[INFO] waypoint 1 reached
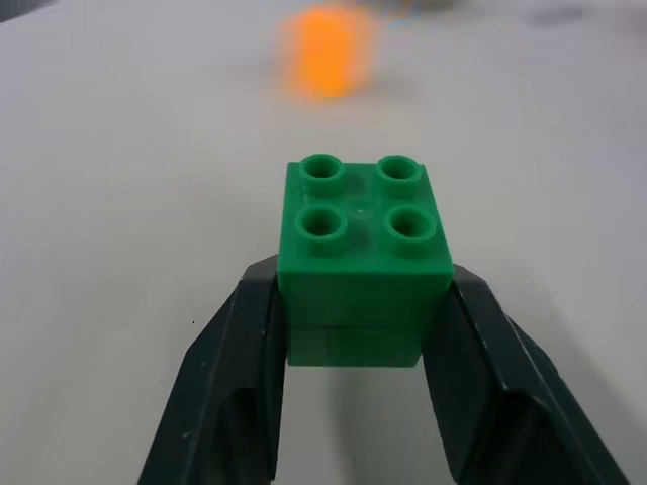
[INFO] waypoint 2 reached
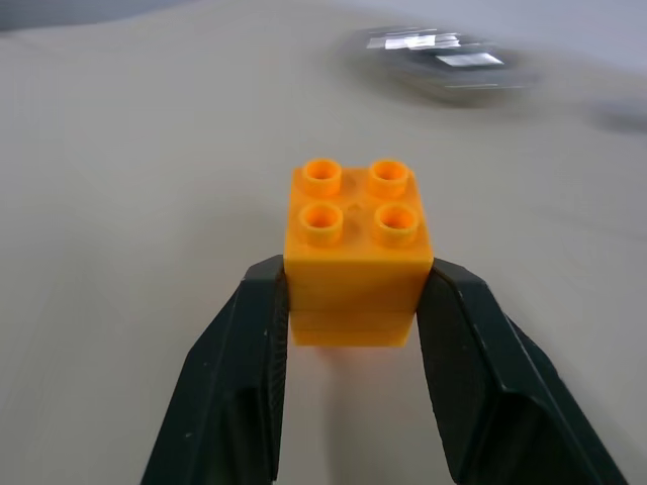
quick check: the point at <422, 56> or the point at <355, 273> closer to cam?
point at <355, 273>
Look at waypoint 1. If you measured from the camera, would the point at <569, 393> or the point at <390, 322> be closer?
point at <569, 393>
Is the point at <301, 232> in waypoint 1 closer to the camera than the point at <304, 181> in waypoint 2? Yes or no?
Yes
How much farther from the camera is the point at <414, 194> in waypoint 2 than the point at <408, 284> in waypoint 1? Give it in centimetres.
2.3
